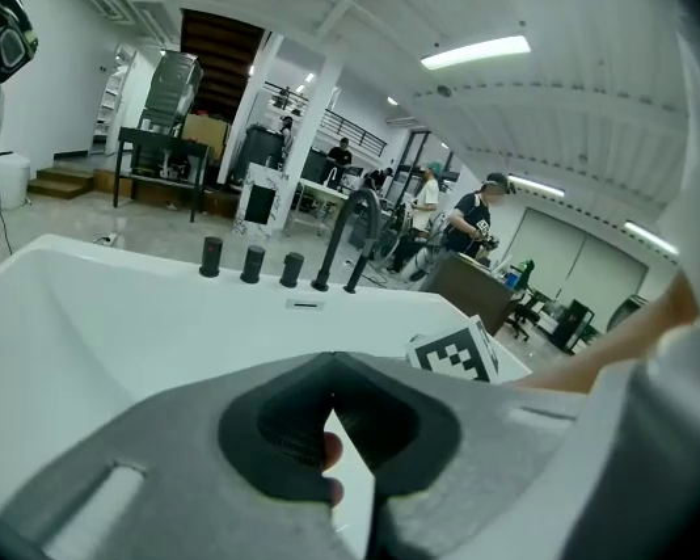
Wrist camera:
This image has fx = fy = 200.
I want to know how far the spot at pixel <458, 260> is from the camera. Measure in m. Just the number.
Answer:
1.23
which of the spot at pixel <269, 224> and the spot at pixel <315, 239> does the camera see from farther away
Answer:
spot at pixel <315, 239>
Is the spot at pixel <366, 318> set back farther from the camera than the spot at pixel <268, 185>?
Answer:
no
